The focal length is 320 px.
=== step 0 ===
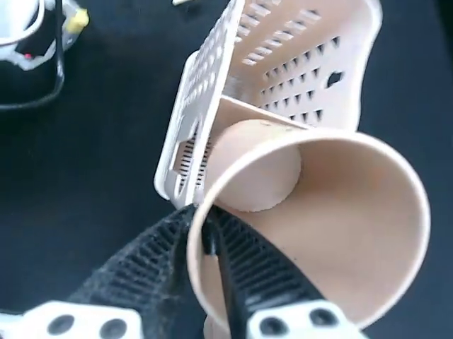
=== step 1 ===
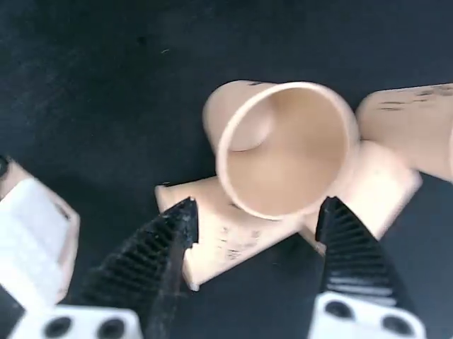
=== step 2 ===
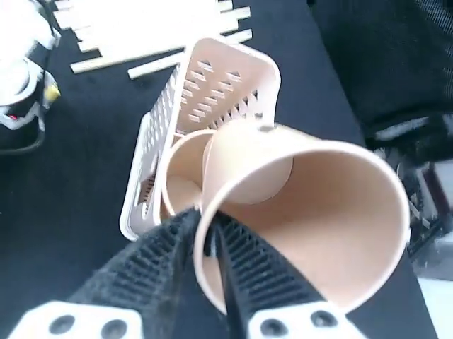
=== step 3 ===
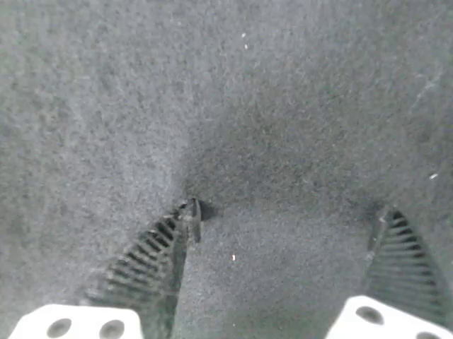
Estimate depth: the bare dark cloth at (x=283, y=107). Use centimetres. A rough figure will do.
11cm
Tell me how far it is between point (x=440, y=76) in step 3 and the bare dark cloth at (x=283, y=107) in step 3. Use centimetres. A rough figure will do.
5cm
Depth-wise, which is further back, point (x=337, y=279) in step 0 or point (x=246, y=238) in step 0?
point (x=337, y=279) in step 0
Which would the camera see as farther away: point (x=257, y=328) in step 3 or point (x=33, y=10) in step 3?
point (x=257, y=328) in step 3
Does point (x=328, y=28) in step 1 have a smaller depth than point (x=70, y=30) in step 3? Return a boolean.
false
